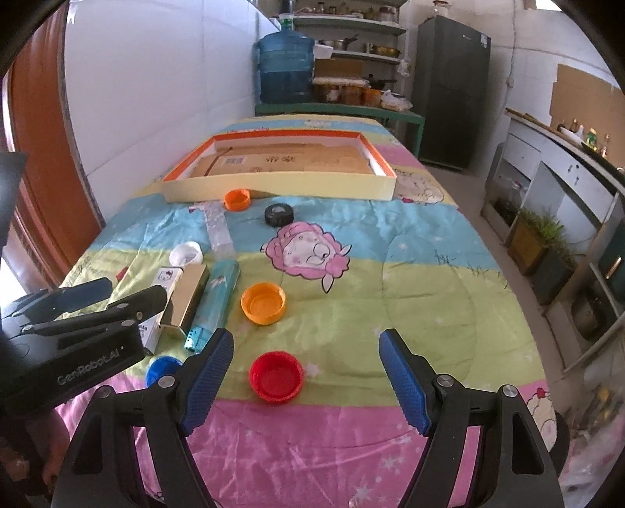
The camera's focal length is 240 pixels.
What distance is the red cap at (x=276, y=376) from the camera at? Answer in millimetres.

133 mm.

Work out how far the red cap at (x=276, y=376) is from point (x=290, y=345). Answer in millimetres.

23 mm.

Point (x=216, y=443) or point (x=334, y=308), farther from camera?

Point (x=334, y=308).

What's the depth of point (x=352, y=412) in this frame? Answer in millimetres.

118 mm.

